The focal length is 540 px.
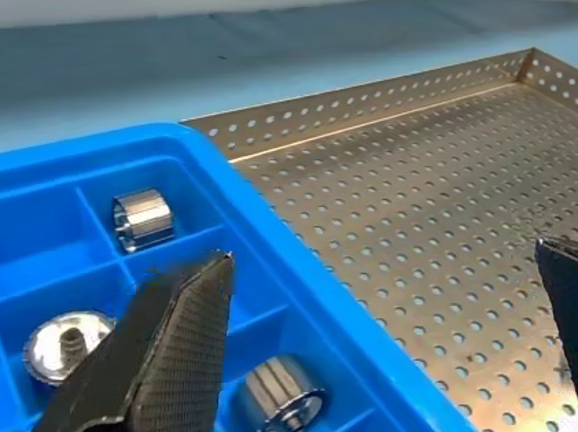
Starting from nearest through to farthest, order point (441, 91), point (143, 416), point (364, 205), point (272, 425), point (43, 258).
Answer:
point (143, 416) → point (272, 425) → point (43, 258) → point (364, 205) → point (441, 91)

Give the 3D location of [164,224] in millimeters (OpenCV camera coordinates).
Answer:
(-60, 4, 269)

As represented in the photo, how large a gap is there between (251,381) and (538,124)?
41.3cm

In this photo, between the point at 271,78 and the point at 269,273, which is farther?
the point at 271,78

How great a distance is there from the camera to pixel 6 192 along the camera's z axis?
0.816 ft

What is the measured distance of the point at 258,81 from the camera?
510 millimetres

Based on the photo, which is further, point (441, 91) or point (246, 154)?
point (441, 91)

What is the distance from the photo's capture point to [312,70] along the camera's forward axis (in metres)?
0.540

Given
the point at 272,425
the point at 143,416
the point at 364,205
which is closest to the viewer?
the point at 143,416

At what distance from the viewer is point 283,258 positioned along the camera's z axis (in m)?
0.224

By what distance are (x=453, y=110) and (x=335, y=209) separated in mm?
201

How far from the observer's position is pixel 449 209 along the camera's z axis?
0.376 metres

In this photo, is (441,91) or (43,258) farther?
(441,91)

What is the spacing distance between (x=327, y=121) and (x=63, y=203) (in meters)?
0.238

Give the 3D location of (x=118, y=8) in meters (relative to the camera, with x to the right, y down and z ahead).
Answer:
(-0.174, -0.213, 0.556)

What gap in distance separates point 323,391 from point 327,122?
276 millimetres

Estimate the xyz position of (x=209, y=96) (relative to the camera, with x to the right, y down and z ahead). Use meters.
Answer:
(-0.069, -0.105, 0.477)

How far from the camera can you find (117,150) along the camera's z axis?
0.878 ft

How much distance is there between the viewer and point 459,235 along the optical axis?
1.170ft

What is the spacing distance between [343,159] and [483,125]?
15.8cm

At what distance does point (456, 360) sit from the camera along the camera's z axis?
278mm

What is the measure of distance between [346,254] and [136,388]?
26.4 centimetres

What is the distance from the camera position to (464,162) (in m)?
0.424
